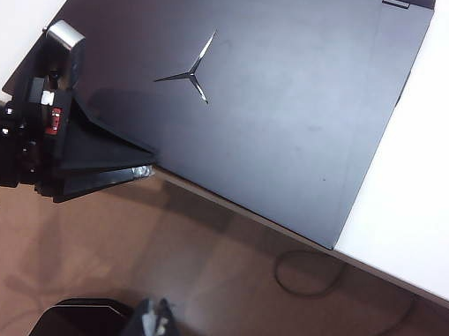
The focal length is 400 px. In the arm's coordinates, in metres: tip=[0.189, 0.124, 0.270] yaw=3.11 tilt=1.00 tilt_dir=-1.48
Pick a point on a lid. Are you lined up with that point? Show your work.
Lid: at (272, 102)
Where the gripper would land if it went straight down: (267, 333)
Offset right in the image ≈ 0.039 m
Offset up in the image ≈ 0.186 m
Image right, in the arm's axes = (cos(yaw), sin(yaw)) = (cos(3.11), sin(3.11)) = (-1.000, 0.032)
Image up, in the arm's axes = (-sin(yaw), cos(yaw)) = (-0.032, -1.000)
Move = offset right · image right + offset up · image up = 0.039 · (-1.000, 0.032) + 0.186 · (-0.032, -1.000) = (-0.045, -0.185) m
Target = tip + move = (0.189, 0.124) + (-0.045, -0.185) = (0.144, -0.061) m
Length of the move = √((-0.045)² + (-0.185)²) = 0.190 m
Lined up (within 0.02 m)? 0.190 ≥ 0.02, so no
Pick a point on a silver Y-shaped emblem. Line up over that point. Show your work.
Silver Y-shaped emblem: at (193, 74)
Where the gripper would land if it went straight down: (267, 333)
Offset right in the image ≈ -0.036 m
Offset up in the image ≈ 0.225 m
Image right, in the arm's axes = (cos(yaw), sin(yaw)) = (cos(3.11), sin(3.11)) = (-1.000, 0.032)
Image up, in the arm's axes = (-sin(yaw), cos(yaw)) = (-0.032, -1.000)
Move = offset right · image right + offset up · image up = -0.036 · (-1.000, 0.032) + 0.225 · (-0.032, -1.000) = (0.029, -0.226) m
Target = tip + move = (0.189, 0.124) + (0.029, -0.226) = (0.218, -0.102) m
Length of the move = √(0.029² + (-0.226)²) = 0.228 m
Lined up already (within 0.02 m)? 0.228 ≥ 0.02, so no
